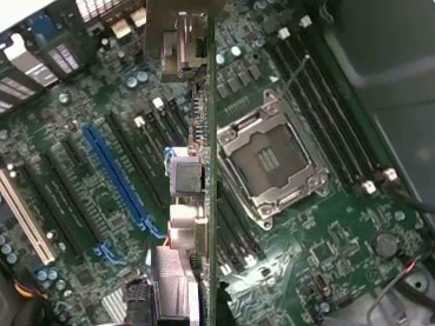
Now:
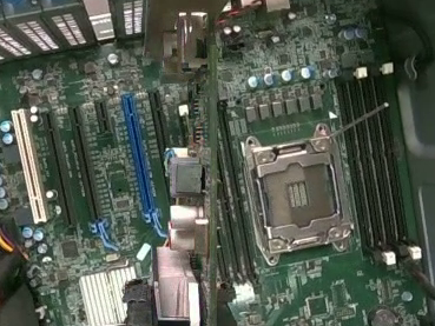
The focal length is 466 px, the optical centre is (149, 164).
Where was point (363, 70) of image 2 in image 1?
[284, 30]
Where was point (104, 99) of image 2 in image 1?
[68, 136]
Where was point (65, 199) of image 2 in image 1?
[65, 235]
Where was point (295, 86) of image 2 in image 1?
[231, 65]
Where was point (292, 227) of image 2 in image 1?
[274, 190]
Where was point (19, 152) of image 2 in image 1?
[10, 208]
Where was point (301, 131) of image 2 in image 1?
[251, 102]
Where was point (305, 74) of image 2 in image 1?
[236, 52]
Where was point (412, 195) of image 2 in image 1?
[371, 124]
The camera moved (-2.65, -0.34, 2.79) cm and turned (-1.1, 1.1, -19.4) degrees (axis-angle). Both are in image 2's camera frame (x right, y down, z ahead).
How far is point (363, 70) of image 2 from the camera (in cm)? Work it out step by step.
Match in image 1: (284, 30)
Lens distortion: small
With the camera's turn undone = (284, 30) rotated by (1.1, -1.1, 19.4) degrees = (313, 72)
Shift in x = 313 - 363 = -50 px
Pixels from centre = 313 - 149 = 164 px
Depth = (focal length · move right - pixels from centre · move ahead) / shift = (466 · (-2.65) - 164 · 2.79) / (-50) = (-1234.9 - 457.56) / (-50) = -1692.46 / (-50) = 33.8 cm
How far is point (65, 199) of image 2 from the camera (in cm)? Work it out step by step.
Match in image 1: (65, 235)
Lens distortion: small
With the camera's turn undone = (65, 235) rotated by (1.1, -1.1, 19.4) degrees = (39, 193)
Shift in x = 39 - 65 = -26 px
Pixels from centre = 39 - 149 = -110 px
Depth = (focal length · move right - pixels from centre · move ahead) / shift = (466 · (-2.65) - (-110) · 2.79) / (-26) = (-1234.9 - (-306.9)) / (-26) = -928 / (-26) = 35.7 cm
